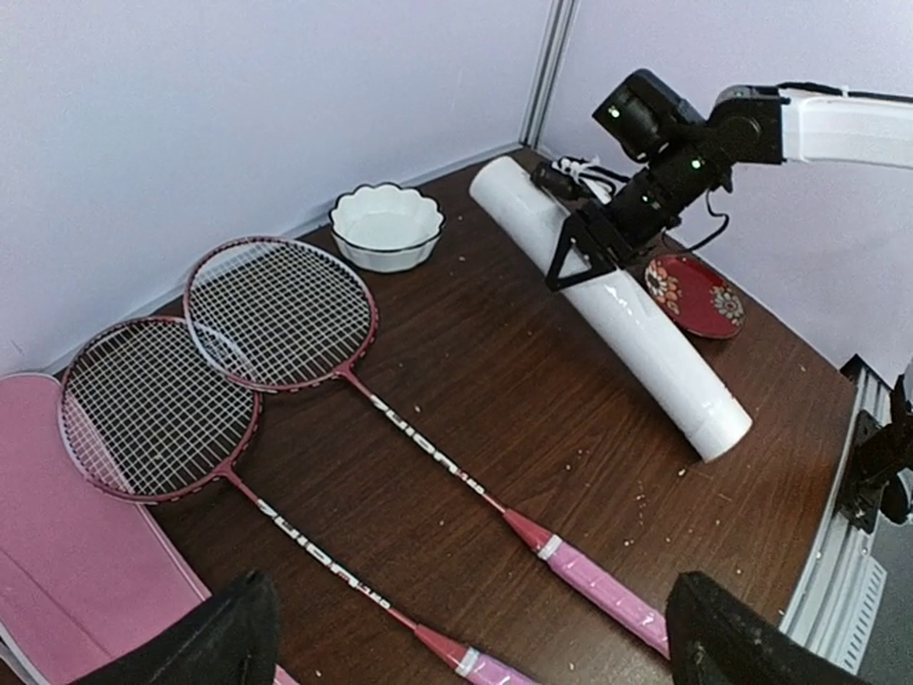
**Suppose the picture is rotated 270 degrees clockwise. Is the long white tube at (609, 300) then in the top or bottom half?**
top

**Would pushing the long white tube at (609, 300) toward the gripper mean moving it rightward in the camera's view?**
no

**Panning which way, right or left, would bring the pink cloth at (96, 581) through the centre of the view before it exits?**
left

